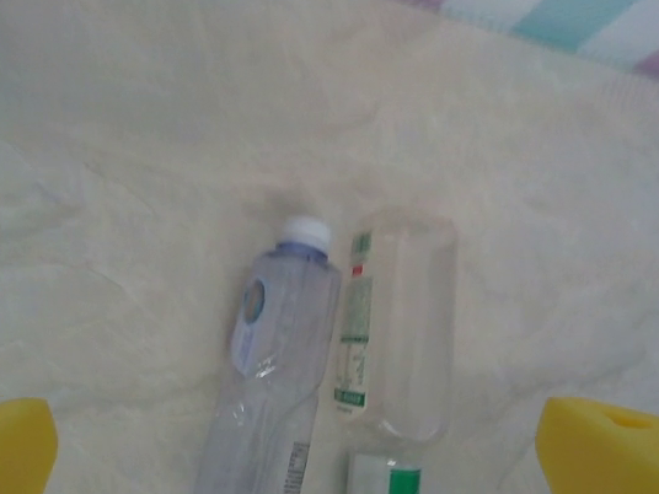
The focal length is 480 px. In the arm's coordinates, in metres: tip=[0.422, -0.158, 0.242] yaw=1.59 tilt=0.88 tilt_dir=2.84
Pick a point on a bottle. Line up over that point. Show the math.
Bottle: at (247, 486)
Going straight down, the gripper lands at: (163, 425)
Gap right in the picture ≈ 0.035 m
Gap up in the picture ≈ -0.029 m
Picture right, in the arm's axes = (cos(yaw), sin(yaw)) = (cos(1.59), sin(1.59)) = (-0.019, 1.000)
Picture up, in the arm's axes = (-sin(yaw), cos(yaw)) = (-1.000, -0.019)
Move = gap right × picture right + gap up × picture up = 0.035 × (-0.019, 1.000) + (-0.029) × (-1.000, -0.019) = (0.028, 0.036) m
New position = tip + move = (0.422, -0.158) + (0.028, 0.036) = (0.450, -0.122) m
Distance to move = √(0.028² + 0.036²) = 0.046 m
Lined up already (within 0.02 m)? 0.046 ≥ 0.02, so no
